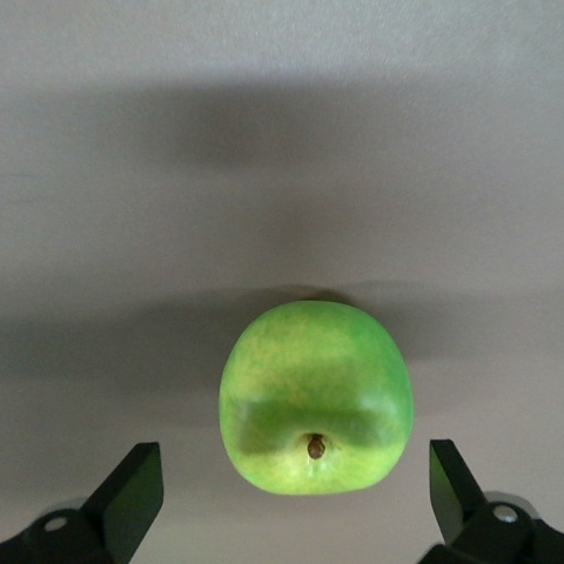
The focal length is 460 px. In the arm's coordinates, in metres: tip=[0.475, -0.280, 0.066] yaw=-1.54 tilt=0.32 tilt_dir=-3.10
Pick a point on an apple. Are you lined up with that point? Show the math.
Apple: pixel (316, 404)
Going straight down, the gripper lands at: (296, 433)
Error right in the image ≈ 0.007 m
Error up in the image ≈ 0.013 m
Image right, in the arm's axes = (cos(yaw), sin(yaw)) = (cos(-1.54), sin(-1.54)) = (0.031, -1.000)
Image up, in the arm's axes = (-sin(yaw), cos(yaw)) = (1.000, 0.031)
Move = error right × image right + error up × image up = 0.007 × (0.031, -1.000) + 0.013 × (1.000, 0.031) = (0.013, -0.007) m
New position = tip + move = (0.475, -0.280) + (0.013, -0.007) = (0.488, -0.287) m
Distance to move = √(0.013² + (-0.007)²) = 0.015 m
Lined up (within 0.02 m)? 0.015 < 0.02, so yes
